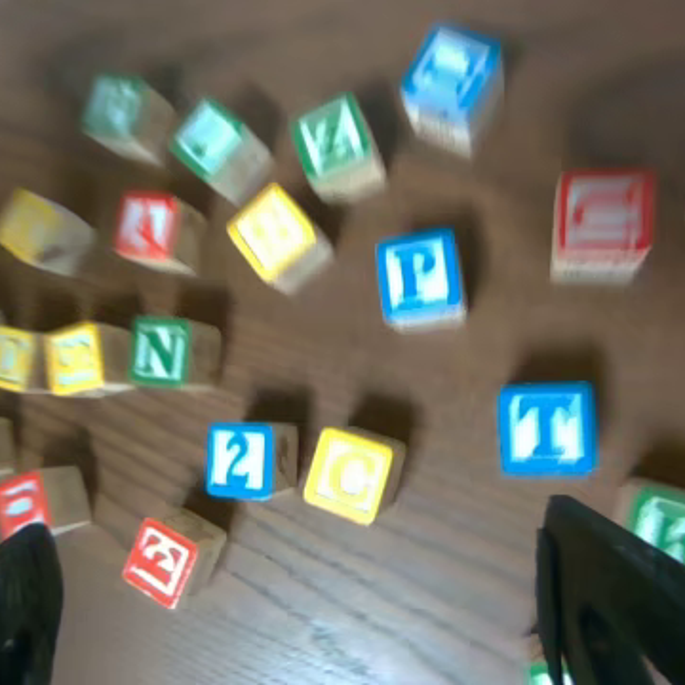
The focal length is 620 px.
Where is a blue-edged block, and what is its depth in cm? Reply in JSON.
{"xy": [547, 410], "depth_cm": 21.5}
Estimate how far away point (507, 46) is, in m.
0.265
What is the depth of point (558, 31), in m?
0.258
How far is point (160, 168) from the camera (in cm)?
32.5
